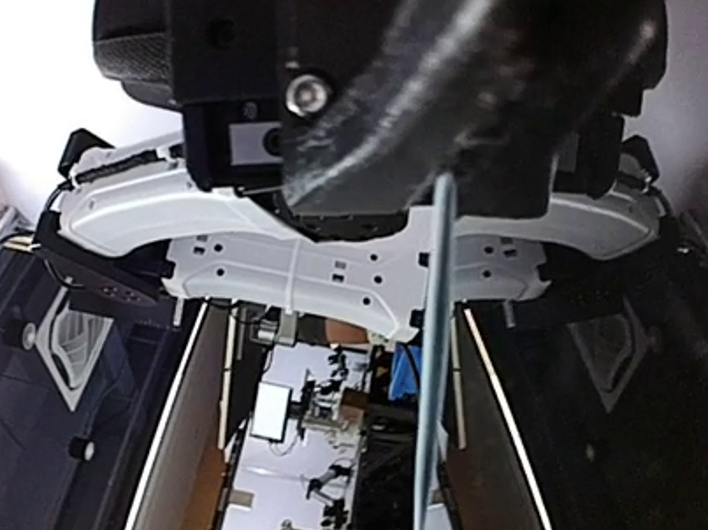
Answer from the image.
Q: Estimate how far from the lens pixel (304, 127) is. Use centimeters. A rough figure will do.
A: 9 centimeters.
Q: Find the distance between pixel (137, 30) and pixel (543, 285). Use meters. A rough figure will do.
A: 0.35 meters.
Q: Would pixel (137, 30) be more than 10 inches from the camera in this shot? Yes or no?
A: No.
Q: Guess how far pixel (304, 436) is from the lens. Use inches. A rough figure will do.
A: 148 inches.
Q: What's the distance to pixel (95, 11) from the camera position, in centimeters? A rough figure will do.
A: 17 centimeters.
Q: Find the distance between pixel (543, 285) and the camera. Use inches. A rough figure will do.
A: 17 inches.
